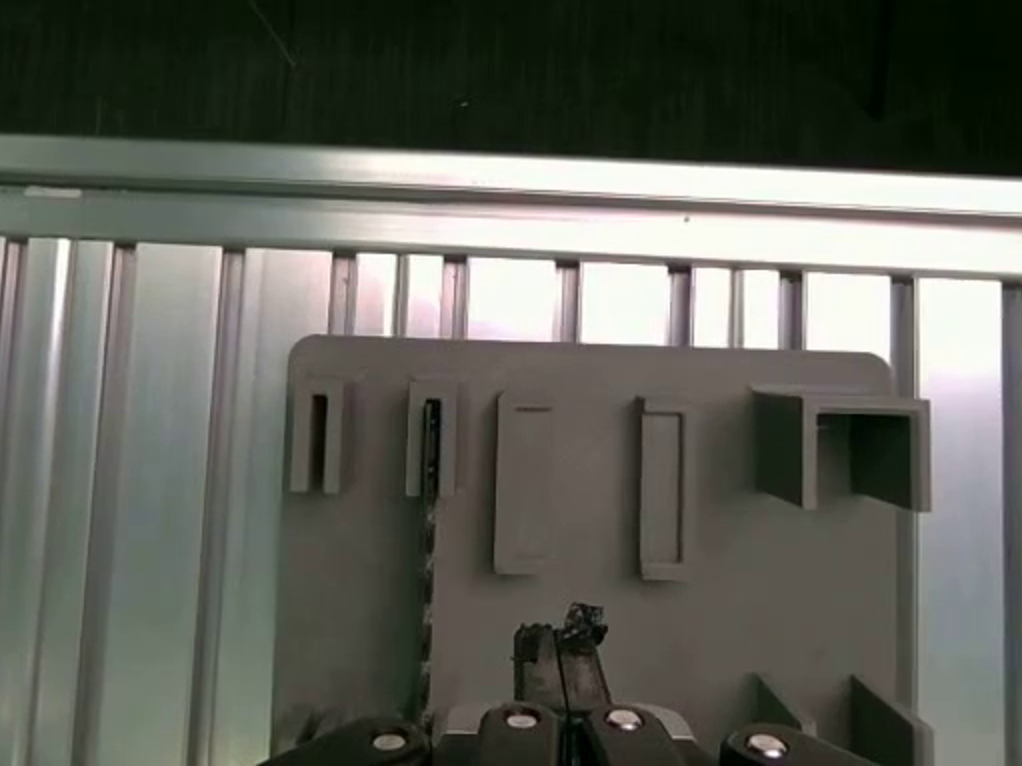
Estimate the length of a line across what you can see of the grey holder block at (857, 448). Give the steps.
True size ≈ 5.0 cm
Opposite edges: (757, 447), (929, 450)
Size in the image = √((929 - 757)² + (450 - 447)²) = 172 px
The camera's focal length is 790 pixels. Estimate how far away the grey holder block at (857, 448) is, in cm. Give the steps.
Depth = focal length · true size / size in the image = 790 · 5.0 / 172 = 23.0 cm
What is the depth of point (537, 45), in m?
1.106
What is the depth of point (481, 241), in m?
0.280
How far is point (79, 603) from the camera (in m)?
0.270
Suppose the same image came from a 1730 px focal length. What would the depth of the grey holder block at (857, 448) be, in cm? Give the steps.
Depth = focal length · true size / size in the image = 1730 · 5.0 / 172 = 50.3 cm
